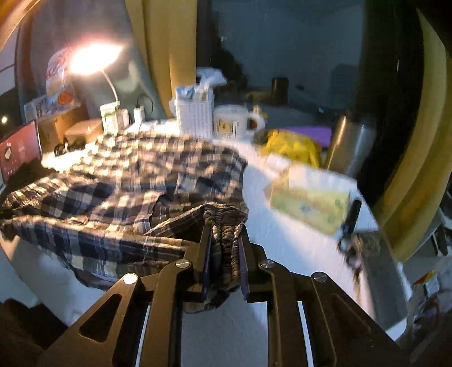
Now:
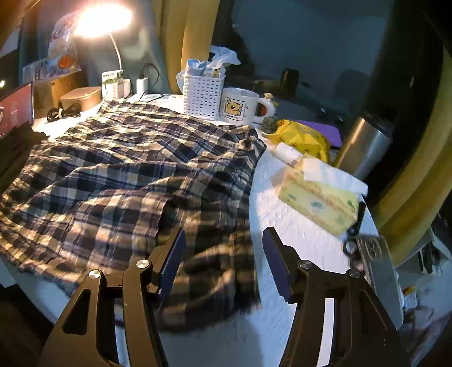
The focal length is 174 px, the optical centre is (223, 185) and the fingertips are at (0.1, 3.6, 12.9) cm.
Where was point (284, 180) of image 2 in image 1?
[273, 189]
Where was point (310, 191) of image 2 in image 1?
[297, 197]
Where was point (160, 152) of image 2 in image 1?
[156, 176]
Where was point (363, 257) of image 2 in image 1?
[359, 253]
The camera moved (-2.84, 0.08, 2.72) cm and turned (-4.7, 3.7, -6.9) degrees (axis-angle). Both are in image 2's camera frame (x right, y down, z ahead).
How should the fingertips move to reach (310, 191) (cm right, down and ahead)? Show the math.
Match in image 1: (297, 197)
Lens distortion: too large to triangulate
Depth ~ 21.3 cm
Right of the camera ~ 11.6 cm
Down from the camera ~ 0.9 cm
Offset = (right, down, depth) - fingertips = (11.6, 0.9, 21.3) - (0.1, 3.6, 12.9) = (11.5, -2.7, 8.4) cm
If I closed now, would that point be between the fingertips? no
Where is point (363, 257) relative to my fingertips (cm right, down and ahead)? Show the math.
Match in image 1: (359, 253)
Lens distortion: too large to triangulate
Depth ~ 16.7 cm
Right of the camera ~ 19.3 cm
Down from the camera ~ 9.9 cm
Offset = (right, down, depth) - fingertips = (19.3, 9.9, 16.7) - (0.1, 3.6, 12.9) = (19.2, 6.3, 3.8) cm
If I closed now, would that point be between the fingertips? no
